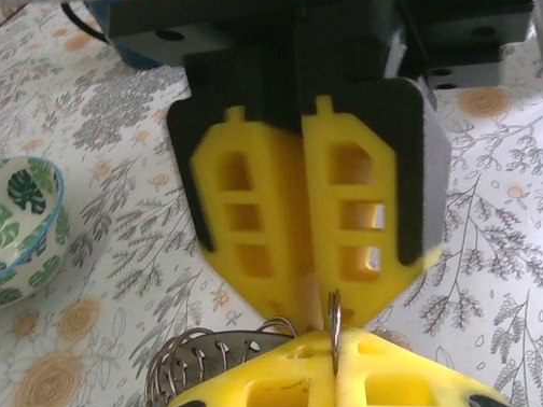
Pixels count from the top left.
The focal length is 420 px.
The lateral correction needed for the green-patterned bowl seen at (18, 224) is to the left.
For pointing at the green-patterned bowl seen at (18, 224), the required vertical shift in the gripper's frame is down.
